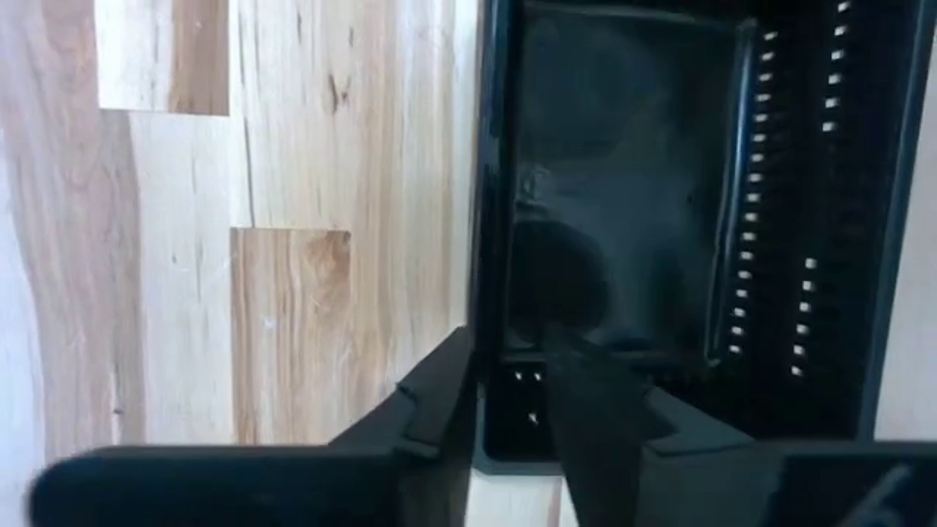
(1) aligned with the black basket located at (659, 220) within 1 in? Return a boolean.
Solution: False
(2) What is the forward (approach-axis) distance from the jaw tips to the black basket located at (659, 220)? A rough figure will do.
Solution: Approx. 3 in
